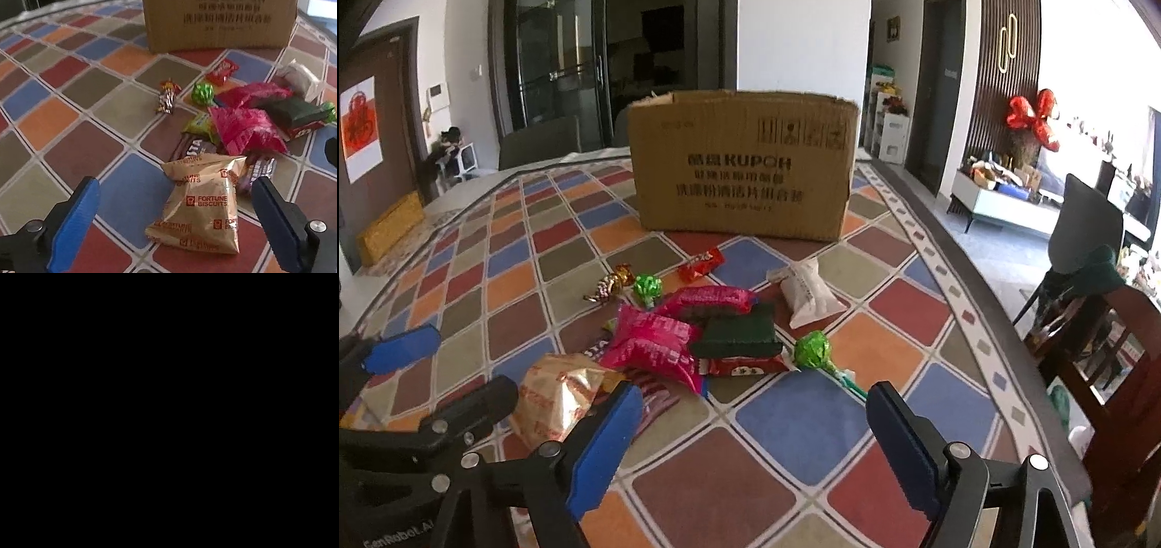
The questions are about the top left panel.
Q1. What's the distance to the surface at (136, 219) from the camera position?
1: 1.5in
2: 6.9in
3: 2.5in
4: 4.2in
A1. 2

Q2. With the surface at (236, 173) as zero, what's the depth of the surface at (278, 9)?
1: 7.3in
2: 4.3in
3: 2.5in
4: 12.5in
A2. 2

Q3. Estimate the camera's range to the gold biscuit packet @ (201, 207).
1: 19.6in
2: 36.0in
3: 5.8in
4: 10.6in
A3. 3

Q4. Which lies at the greater depth: the surface at (174, 16) or the surface at (188, 248)?
1: the surface at (188, 248)
2: the surface at (174, 16)
A4. 2

Q5. What distance is the surface at (217, 34) from the camera at?
1: 5.6in
2: 12.2in
3: 26.6in
A5. 2

